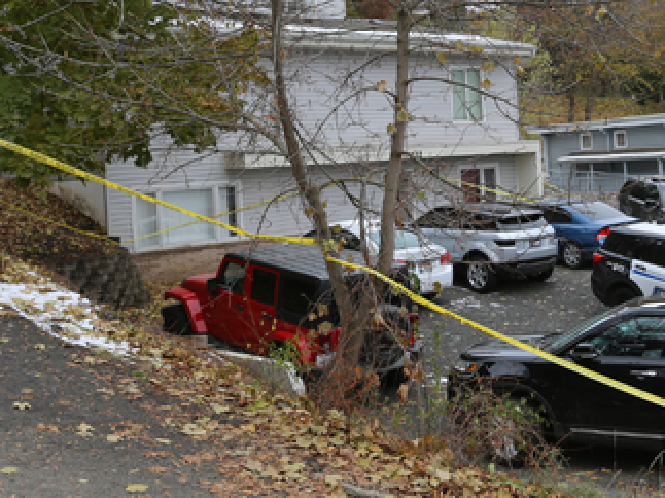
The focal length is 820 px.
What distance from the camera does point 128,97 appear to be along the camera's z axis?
24.8 feet

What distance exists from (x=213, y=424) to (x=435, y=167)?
2814mm

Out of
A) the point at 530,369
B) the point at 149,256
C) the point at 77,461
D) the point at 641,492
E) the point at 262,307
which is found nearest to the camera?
the point at 77,461

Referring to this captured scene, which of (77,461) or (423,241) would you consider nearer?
(77,461)

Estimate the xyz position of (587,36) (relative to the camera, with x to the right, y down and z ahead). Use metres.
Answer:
(2.17, -1.82, 6.73)

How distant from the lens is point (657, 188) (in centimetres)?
2033

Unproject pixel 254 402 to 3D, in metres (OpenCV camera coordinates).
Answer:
(-0.64, 1.30, 7.20)

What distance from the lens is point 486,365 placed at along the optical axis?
7772 millimetres

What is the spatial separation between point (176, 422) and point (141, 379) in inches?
41.7

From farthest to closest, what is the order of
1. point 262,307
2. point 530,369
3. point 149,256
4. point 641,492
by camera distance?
point 149,256
point 262,307
point 530,369
point 641,492

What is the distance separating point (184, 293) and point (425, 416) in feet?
20.3

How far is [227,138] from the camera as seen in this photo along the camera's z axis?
1830 centimetres

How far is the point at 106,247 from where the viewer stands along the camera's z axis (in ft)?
54.6

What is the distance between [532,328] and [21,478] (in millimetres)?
8931

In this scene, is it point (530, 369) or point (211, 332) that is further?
point (211, 332)

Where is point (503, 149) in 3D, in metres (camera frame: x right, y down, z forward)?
(4.64, -2.72, 21.91)

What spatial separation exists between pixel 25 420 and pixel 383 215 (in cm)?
312

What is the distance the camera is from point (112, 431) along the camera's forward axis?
6077mm

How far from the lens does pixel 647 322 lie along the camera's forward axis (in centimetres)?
729

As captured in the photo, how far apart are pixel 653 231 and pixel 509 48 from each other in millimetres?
4917

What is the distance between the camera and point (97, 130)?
1122cm

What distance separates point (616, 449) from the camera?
24.5ft

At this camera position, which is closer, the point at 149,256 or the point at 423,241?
the point at 423,241
